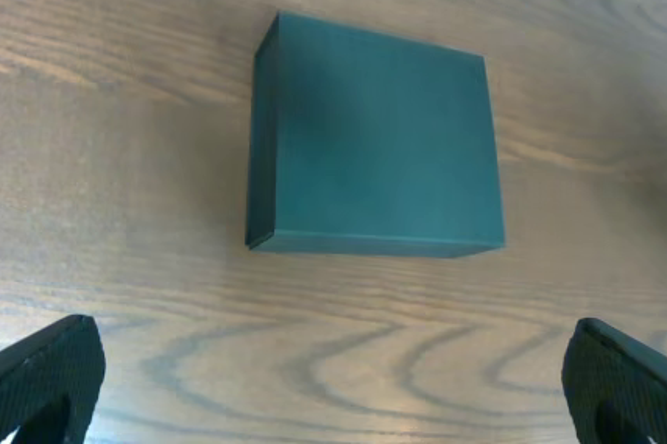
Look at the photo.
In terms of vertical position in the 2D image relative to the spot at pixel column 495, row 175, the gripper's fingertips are further down.
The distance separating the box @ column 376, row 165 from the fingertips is 30.5 cm.
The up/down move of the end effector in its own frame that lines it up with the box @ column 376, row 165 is 10.3 cm down.
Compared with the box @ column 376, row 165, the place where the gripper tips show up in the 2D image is lower.
